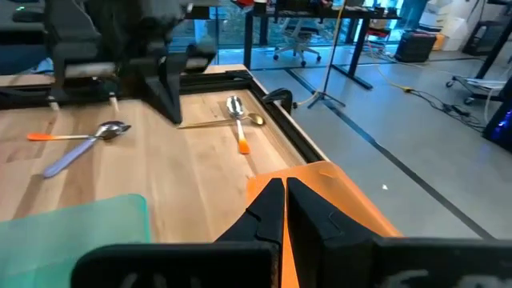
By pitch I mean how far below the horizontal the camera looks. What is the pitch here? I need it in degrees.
Approx. 36°.
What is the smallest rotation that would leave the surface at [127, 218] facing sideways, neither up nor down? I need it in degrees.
Approx. 4°.
